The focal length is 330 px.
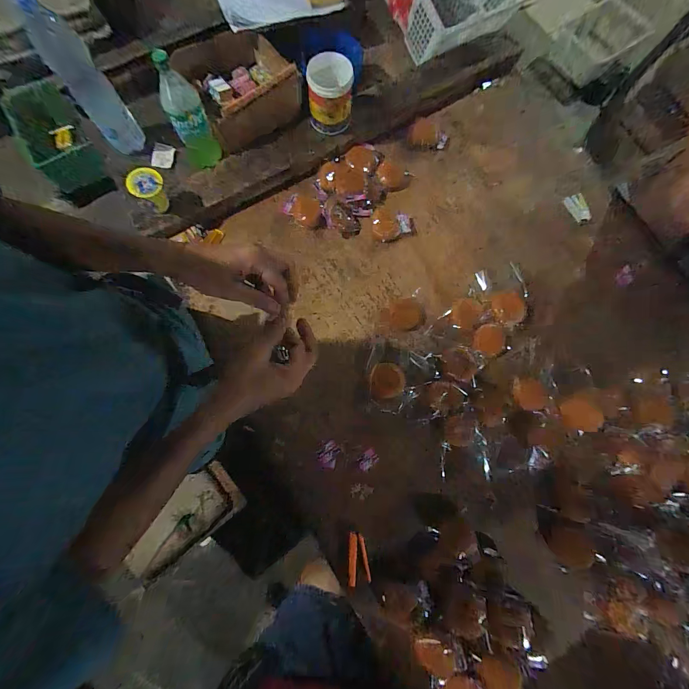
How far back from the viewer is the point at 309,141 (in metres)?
0.868

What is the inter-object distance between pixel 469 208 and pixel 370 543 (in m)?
0.918

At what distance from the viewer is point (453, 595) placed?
66.3 centimetres

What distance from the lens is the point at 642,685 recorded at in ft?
2.415

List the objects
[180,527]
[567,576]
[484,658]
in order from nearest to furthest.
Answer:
[484,658] → [567,576] → [180,527]

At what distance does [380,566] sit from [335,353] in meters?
0.488

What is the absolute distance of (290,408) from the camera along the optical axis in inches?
31.65

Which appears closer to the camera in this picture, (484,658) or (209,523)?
(484,658)

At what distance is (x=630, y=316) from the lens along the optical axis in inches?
36.97

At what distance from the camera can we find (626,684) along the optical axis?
0.744 m

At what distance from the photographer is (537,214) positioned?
3.160 ft

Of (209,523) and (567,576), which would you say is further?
(209,523)

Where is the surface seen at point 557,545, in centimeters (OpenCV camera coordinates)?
(46.4, 43.8, 72.1)

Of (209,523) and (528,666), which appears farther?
(209,523)

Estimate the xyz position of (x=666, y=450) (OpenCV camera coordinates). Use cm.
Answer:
(72.4, 23.9, 74.3)

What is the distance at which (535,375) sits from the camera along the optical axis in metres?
0.803

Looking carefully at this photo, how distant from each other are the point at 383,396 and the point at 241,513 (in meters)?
0.511

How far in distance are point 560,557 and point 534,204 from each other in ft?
2.978

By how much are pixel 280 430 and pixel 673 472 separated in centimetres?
88.3

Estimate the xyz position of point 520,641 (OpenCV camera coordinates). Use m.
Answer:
(0.340, 0.573, 0.639)

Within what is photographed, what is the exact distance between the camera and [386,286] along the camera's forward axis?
86.5 cm

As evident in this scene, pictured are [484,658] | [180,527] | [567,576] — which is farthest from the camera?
[180,527]

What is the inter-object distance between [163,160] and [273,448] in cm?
82.5
